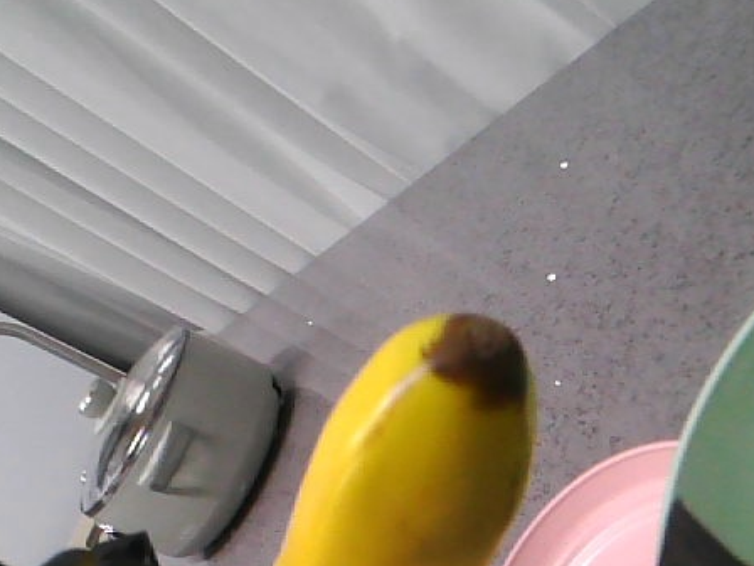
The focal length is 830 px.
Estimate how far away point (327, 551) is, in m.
0.130
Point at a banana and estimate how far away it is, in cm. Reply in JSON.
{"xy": [419, 465], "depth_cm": 11.4}
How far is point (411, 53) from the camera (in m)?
0.783
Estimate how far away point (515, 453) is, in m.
0.116
